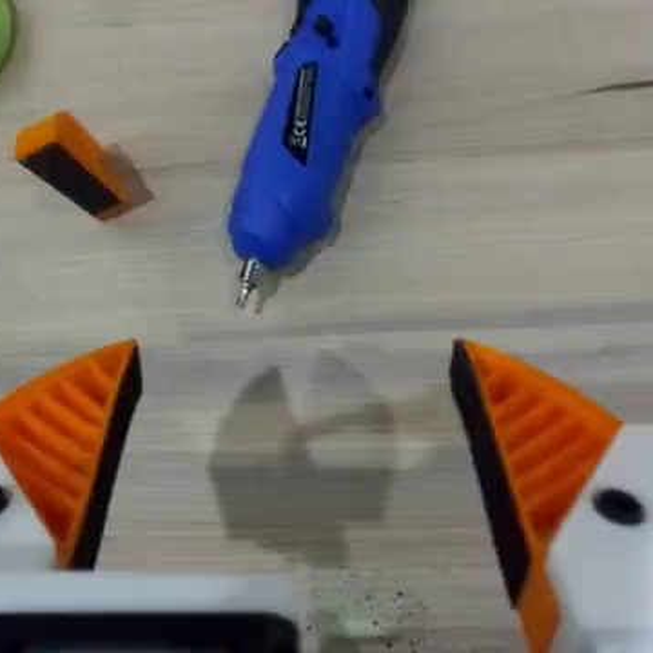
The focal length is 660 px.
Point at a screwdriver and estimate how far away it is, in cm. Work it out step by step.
Location: (323, 106)
Edges: (255, 133), (347, 161)
Size in pixels = sqrt((347 - 255)**2 + (161 - 133)**2) = 96 px
True size ~ 4.6 cm
Distance from the camera = focal length * true size / size in pixels = 660 * 4.6 / 96 = 31.6 cm
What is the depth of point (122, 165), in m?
0.362
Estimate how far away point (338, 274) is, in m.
0.341
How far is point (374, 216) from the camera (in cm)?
34.3
